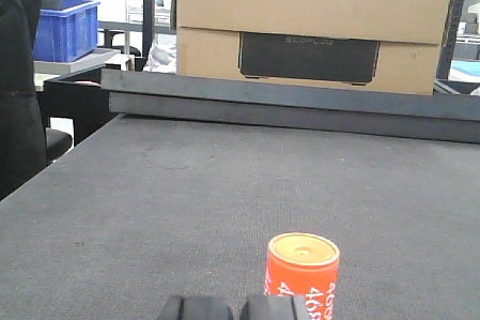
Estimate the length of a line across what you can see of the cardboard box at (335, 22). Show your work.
Real size ≈ 47.8 cm
Edge pixels: (175, 12), (444, 29)
Size in the image = √((444 − 175)² + (29 − 12)²) = 270 px
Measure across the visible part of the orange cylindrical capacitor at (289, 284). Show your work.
Real size ≈ 4.3 cm
Edge pixels: (265, 282), (333, 290)
Size in the image = √((333 − 265)² + (290 − 282)²) = 68 px
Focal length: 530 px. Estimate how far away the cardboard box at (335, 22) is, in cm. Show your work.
Distance from the camera = focal length × real size ÷ size in the image = 530 × 47.8 ÷ 270 = 93.8 cm
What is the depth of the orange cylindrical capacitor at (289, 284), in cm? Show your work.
Distance from the camera = focal length × real size ÷ size in the image = 530 × 4.3 ÷ 68 = 33.5 cm
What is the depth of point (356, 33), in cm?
94.3
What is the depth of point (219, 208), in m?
0.603
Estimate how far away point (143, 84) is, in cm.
97.1
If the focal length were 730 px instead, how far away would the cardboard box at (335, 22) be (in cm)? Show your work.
Distance from the camera = focal length × real size ÷ size in the image = 730 × 47.8 ÷ 270 = 129.2 cm
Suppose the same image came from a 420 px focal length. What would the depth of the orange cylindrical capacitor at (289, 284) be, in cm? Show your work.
Distance from the camera = focal length × real size ÷ size in the image = 420 × 4.3 ÷ 68 = 26.6 cm
